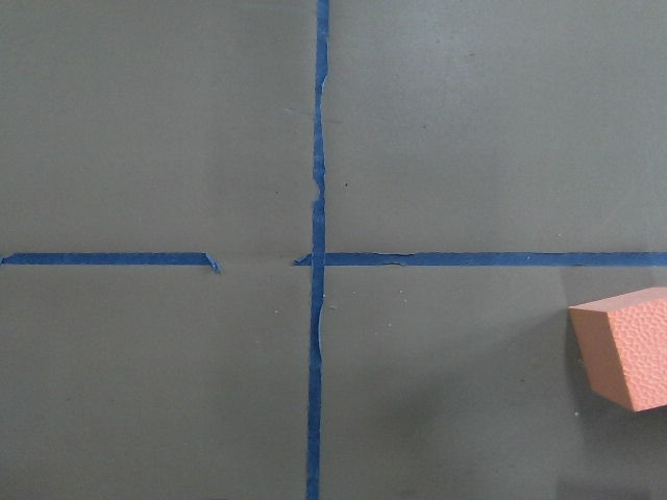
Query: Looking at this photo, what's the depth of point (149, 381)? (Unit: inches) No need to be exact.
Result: 15 in
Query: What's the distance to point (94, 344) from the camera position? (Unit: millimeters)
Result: 387 mm
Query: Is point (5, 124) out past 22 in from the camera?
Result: no
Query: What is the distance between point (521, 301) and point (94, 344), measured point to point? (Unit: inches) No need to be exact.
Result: 13 in
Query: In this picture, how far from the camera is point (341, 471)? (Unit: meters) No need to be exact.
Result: 0.36 m
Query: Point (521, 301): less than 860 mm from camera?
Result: yes
